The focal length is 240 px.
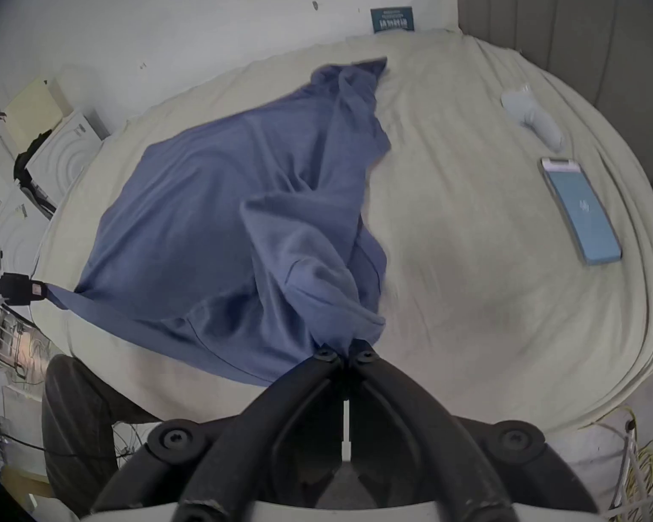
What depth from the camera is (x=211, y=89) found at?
26.02 inches

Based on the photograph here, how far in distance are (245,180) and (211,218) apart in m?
0.068

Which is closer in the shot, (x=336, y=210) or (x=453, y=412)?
(x=453, y=412)

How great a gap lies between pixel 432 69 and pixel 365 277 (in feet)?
1.476

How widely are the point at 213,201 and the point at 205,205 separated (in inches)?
0.51

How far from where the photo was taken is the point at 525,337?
0.460 ft

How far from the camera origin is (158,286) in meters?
0.260

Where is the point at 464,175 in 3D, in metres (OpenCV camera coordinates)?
(0.148, -0.091, 0.222)

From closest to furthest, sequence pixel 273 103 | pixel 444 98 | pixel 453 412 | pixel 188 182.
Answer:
1. pixel 453 412
2. pixel 444 98
3. pixel 188 182
4. pixel 273 103

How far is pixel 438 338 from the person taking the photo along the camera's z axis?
16.5 centimetres

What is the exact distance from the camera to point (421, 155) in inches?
9.77

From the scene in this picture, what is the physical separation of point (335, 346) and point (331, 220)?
0.414 feet

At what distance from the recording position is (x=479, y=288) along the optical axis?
0.170m

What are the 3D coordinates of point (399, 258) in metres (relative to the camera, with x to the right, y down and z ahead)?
(0.063, -0.002, 0.204)

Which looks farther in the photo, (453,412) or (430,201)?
(430,201)

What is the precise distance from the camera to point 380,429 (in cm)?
6.8

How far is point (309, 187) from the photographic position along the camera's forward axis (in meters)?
0.258

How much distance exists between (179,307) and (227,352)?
0.293 ft

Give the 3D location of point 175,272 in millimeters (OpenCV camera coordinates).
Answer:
(-187, 18, 265)

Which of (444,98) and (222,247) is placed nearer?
(222,247)

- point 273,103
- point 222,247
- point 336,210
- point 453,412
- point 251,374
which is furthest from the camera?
point 273,103

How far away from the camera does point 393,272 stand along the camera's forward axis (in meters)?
0.200

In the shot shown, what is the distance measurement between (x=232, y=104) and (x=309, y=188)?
0.433m
